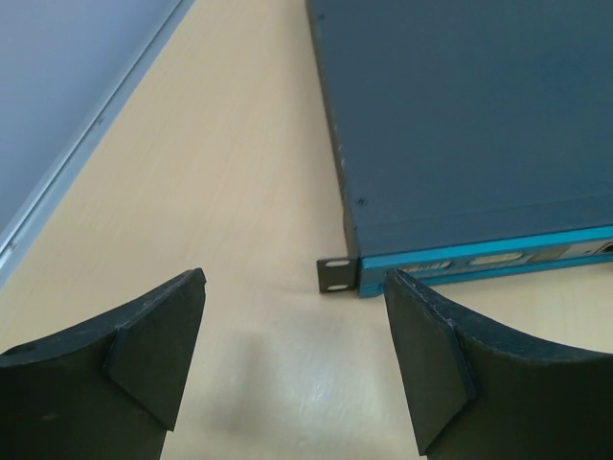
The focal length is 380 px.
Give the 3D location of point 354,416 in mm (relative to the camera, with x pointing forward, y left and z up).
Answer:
(173, -21, -84)

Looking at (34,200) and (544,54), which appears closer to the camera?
(544,54)

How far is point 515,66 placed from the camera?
21.4cm

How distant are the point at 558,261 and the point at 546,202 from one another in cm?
4.0

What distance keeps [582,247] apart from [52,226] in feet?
0.989

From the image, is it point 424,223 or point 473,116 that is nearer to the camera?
point 424,223

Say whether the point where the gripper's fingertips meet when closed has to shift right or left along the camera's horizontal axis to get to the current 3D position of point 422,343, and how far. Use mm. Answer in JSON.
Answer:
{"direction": "right", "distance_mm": 37}

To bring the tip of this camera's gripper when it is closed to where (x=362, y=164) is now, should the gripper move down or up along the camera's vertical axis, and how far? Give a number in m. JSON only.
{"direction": "up", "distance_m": 0.051}

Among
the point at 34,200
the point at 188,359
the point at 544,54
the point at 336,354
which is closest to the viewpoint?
the point at 188,359

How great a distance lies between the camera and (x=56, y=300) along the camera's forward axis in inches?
8.42

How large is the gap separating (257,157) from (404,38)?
0.119 m

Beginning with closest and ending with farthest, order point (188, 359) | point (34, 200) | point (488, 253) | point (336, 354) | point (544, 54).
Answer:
point (188, 359) → point (488, 253) → point (336, 354) → point (544, 54) → point (34, 200)

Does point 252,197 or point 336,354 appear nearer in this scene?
point 336,354

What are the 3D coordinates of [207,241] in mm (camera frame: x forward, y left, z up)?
(224, 61, -4)

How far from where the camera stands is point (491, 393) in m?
0.064

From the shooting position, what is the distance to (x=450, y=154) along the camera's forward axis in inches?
7.31

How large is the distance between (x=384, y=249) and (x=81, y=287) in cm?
17.5

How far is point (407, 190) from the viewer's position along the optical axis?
177mm

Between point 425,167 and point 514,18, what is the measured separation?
136 millimetres

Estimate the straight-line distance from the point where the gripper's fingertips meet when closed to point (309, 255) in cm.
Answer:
6.5

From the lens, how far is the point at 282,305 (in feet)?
0.660

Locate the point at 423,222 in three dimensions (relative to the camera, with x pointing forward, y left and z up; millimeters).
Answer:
(168, -51, 6)

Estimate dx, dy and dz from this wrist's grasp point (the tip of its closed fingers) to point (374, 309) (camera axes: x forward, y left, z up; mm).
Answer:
(46, -40, -22)

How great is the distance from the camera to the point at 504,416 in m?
0.061

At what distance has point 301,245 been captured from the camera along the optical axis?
0.711 feet

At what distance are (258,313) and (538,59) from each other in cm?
21.6

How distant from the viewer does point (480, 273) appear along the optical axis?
19.1 centimetres
